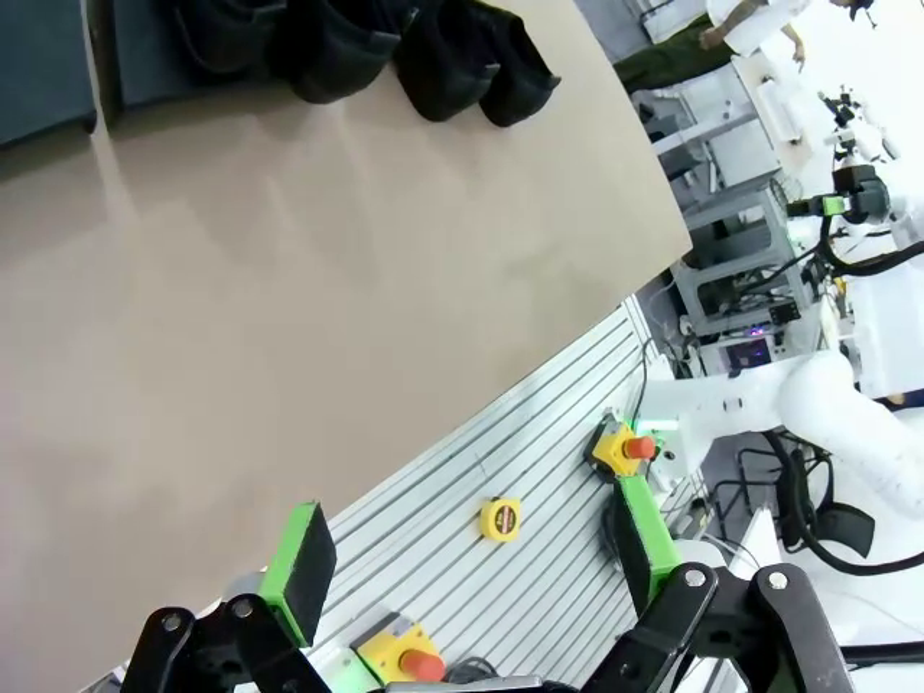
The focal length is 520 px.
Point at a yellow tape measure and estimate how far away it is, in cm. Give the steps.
Position in the image: (501, 517)
Edge pixels: (499, 498), (499, 542)
Size in pixels = 542 - 498 = 44 px
Actual size ≈ 6.0 cm
Distance = focal length * actual size / size in pixels = 520 * 6.0 / 44 = 70.9 cm
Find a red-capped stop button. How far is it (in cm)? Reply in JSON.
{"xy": [625, 448], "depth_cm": 81.6}
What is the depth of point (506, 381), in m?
0.580
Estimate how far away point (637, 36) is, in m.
3.559
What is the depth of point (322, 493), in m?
0.424
